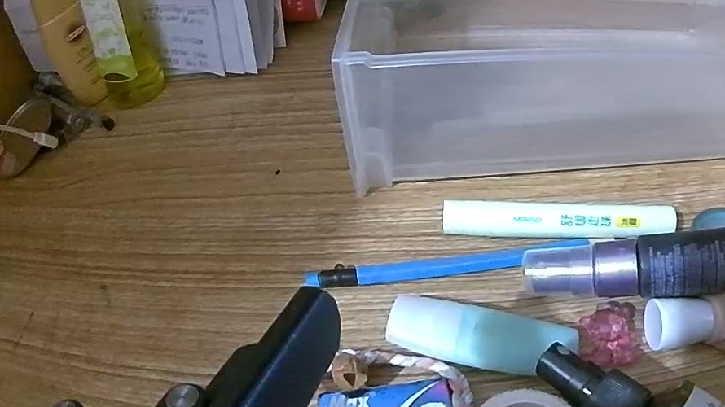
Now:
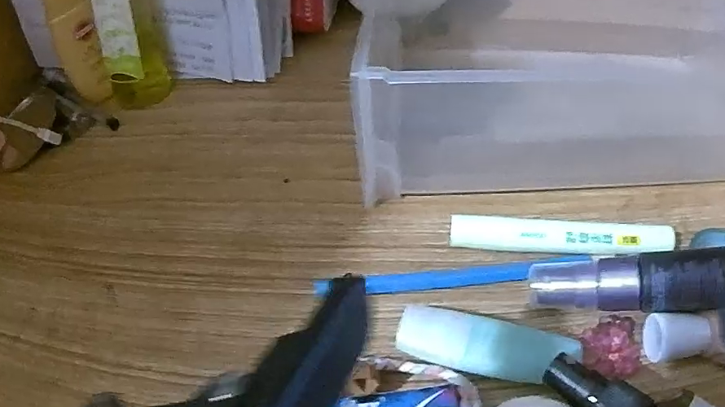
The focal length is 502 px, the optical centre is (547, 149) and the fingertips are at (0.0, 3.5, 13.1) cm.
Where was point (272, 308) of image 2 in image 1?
[269, 303]
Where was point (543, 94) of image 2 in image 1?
[539, 75]
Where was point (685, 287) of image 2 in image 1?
[685, 272]
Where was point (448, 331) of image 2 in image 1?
[438, 322]
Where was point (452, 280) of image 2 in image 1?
[445, 269]
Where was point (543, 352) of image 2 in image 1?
[537, 342]
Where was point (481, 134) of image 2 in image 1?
[474, 118]
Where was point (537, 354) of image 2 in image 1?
[530, 344]
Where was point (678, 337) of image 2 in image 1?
[681, 324]
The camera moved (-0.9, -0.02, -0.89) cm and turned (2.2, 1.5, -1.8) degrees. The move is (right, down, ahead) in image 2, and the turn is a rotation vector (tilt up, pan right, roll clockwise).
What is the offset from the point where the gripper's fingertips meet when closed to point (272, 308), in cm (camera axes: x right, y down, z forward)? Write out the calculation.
Match in image 1: (269, 303)
Lens distortion: too large to triangulate
Estimated depth ≈ 18.4 cm
Right of the camera ≈ -11.8 cm
Down from the camera ≈ 6.8 cm
From the fingertips = (right, down, depth) - fingertips = (-11.8, 6.8, 18.4) - (0.0, 3.5, 13.1) = (-11.8, 3.3, 5.3) cm
Is that point where the fingertips would close? no
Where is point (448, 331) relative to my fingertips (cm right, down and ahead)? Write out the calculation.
Match in image 1: (438, 322)
Lens distortion: small
Without the rotation = (438, 322) rotated by (-2.2, -1.5, 1.8) degrees = (417, 341)
Parallax in x = 417 - 448 = -31 px
Pixels from centre = 417 - 547 = -130 px
Depth = (focal length × move right - pixels from centre × move ahead) / parallax = (502 × (-0.9) - (-130) × (-0.89)) / (-31) = (-451.8 - 115.7) / (-31) = -567.5 / (-31) = 18.3 cm
Right of the camera ≈ -3.8 cm
Down from the camera ≈ 7.1 cm
From the fingertips = (right, down, depth) - fingertips = (-3.8, 7.1, 18.3) - (0.0, 3.5, 13.1) = (-3.8, 3.6, 5.2) cm
Is that point where the fingertips would close? no
